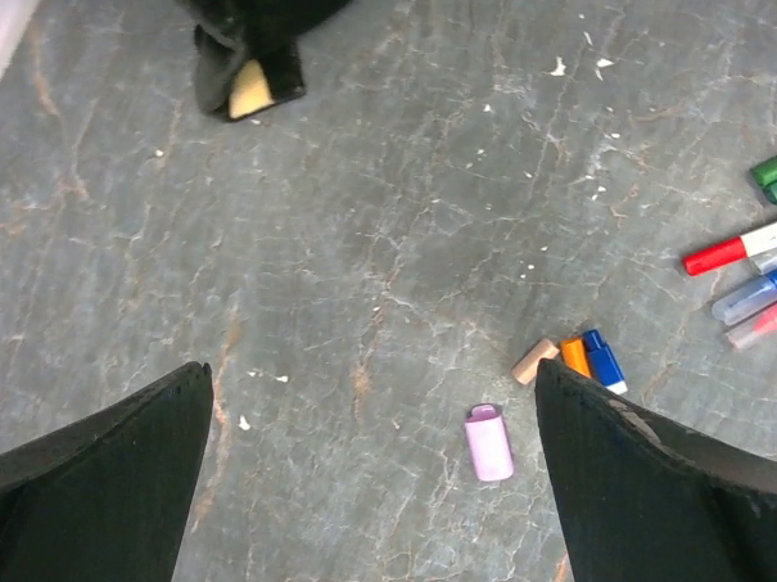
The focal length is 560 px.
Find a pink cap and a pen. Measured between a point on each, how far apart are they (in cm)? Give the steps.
Pink cap: pixel (484, 428), depth: about 34.1 cm
Pen: pixel (742, 337), depth: about 30.9 cm
Offset in the image plane: about 15.1 cm
Depth offset = 34.1 - 30.9 = 3.2 cm
Straight-line distance = sqrt(offset in the image plane^2 + depth offset^2) = sqrt(15.1^2 + 3.2^2) = 15.4 cm
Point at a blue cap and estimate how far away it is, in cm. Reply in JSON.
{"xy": [599, 353], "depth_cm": 32.6}
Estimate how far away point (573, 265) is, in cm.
33.5
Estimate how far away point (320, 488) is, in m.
0.393
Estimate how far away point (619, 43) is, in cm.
31.7
